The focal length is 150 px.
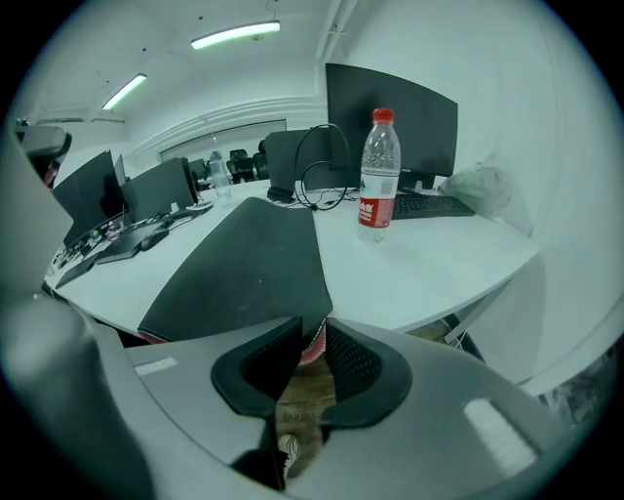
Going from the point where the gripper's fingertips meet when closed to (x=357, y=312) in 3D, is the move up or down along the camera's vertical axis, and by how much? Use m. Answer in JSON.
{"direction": "down", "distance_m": 0.024}

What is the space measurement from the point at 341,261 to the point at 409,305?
4.64 inches

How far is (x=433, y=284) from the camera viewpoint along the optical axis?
0.175 meters

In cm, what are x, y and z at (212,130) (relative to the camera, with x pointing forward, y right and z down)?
(257.1, -245.6, -280.8)

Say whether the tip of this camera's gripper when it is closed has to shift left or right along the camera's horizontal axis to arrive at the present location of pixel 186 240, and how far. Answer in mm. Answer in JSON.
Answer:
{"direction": "left", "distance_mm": 339}

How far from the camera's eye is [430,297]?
15.9 cm

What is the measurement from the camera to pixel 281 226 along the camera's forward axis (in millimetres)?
330

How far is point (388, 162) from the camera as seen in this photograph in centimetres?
18.1

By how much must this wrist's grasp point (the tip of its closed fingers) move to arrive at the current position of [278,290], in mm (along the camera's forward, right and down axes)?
(79, -39, 6)

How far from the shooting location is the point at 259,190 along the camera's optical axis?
2.414 ft

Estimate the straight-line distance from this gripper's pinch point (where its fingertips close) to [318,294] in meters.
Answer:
0.076

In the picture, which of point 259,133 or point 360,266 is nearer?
point 360,266

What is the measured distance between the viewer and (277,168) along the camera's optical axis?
52.8 cm

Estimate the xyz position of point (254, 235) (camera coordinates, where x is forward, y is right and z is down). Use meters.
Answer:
(0.291, -0.121, -0.020)

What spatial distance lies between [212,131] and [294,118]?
2058 millimetres

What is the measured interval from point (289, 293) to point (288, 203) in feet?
1.250

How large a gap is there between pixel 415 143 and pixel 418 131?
0.049 meters

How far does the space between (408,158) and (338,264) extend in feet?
1.720

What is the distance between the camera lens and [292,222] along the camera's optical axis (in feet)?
1.141

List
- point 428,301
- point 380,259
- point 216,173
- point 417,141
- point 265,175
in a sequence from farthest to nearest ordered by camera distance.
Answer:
point 265,175
point 216,173
point 417,141
point 380,259
point 428,301

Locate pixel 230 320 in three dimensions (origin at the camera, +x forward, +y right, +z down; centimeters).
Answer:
(14.7, -9.7, 8.8)

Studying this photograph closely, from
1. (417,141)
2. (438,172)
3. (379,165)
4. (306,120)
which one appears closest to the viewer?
(379,165)

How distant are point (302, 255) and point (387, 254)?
149mm

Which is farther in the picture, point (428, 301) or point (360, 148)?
point (360, 148)

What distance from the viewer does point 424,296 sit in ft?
0.533

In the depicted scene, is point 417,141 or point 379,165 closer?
point 379,165

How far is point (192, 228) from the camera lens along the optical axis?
15.56 inches
